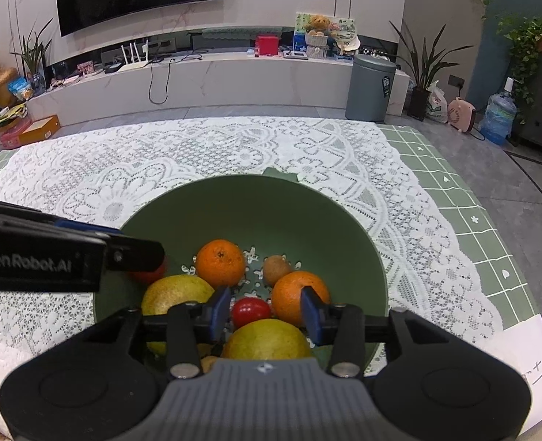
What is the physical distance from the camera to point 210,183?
9.27 inches

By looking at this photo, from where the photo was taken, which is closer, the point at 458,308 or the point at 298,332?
the point at 298,332

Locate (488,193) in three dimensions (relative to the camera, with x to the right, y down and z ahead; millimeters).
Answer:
(1162, -154, 1120)

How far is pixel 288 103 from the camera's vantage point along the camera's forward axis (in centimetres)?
162.6

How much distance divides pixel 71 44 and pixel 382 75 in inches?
86.08

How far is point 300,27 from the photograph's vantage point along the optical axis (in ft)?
4.81

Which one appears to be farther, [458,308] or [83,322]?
[458,308]

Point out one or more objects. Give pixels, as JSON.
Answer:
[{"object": "paper sheet", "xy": [526, 357]}]

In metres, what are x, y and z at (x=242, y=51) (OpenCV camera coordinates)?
(-0.186, -1.138, 1.587)

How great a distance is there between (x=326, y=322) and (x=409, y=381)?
52 mm

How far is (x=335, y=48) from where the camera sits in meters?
1.53

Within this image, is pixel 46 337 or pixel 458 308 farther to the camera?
pixel 458 308

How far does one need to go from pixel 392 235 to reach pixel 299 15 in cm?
174.3

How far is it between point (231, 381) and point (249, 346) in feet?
0.38

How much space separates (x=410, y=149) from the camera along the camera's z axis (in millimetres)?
472

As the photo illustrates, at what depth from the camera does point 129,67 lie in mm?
1411

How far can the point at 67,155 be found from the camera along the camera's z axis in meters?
0.44

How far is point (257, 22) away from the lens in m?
1.45
